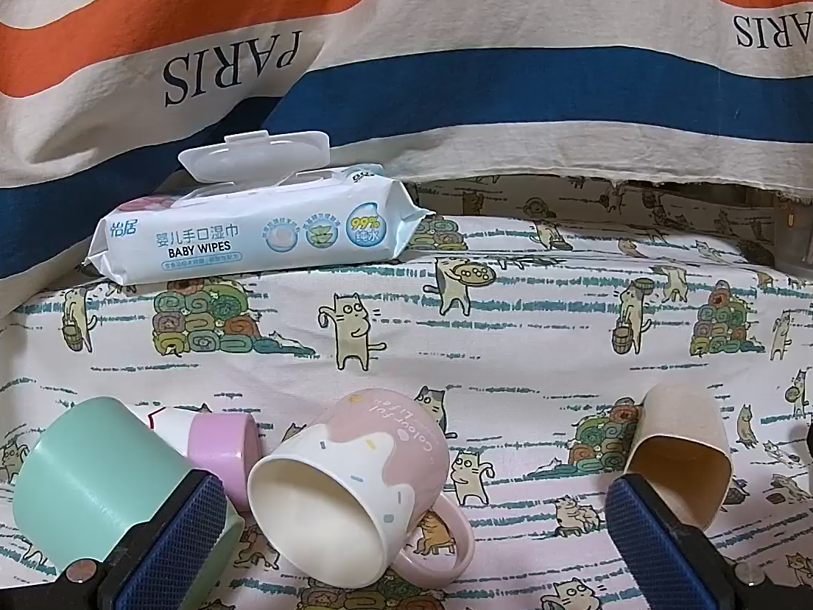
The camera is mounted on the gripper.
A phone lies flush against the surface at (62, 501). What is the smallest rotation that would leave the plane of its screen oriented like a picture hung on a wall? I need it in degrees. 30
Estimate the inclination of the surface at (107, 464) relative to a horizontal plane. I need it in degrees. 37
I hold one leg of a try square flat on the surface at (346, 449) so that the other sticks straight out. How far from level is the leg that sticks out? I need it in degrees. 73
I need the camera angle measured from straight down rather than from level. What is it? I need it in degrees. 77
